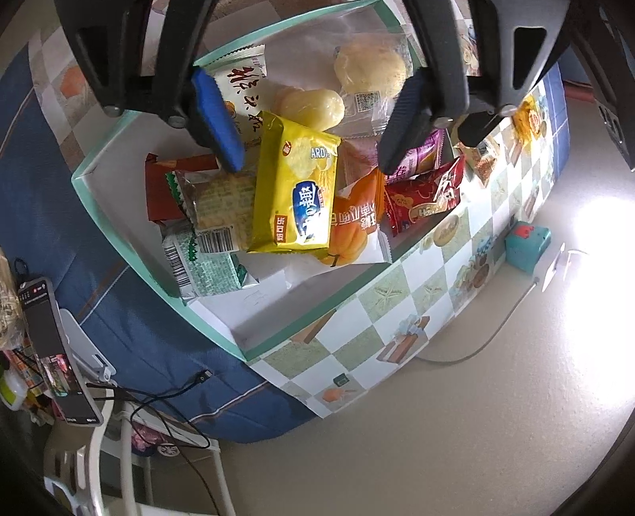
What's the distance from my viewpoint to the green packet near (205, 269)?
17.1 centimetres
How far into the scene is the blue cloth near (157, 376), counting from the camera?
23.4 centimetres
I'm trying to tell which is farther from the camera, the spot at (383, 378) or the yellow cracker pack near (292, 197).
the spot at (383, 378)
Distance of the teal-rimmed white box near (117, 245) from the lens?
13.9 centimetres
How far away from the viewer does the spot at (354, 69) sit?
13.5 centimetres
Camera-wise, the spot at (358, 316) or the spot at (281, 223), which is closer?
the spot at (281, 223)
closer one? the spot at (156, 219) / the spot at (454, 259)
the spot at (156, 219)
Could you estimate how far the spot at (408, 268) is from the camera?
29.3 centimetres
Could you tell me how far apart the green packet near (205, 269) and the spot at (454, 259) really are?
33.0 centimetres
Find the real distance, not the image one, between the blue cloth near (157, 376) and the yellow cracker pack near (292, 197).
28.3 centimetres
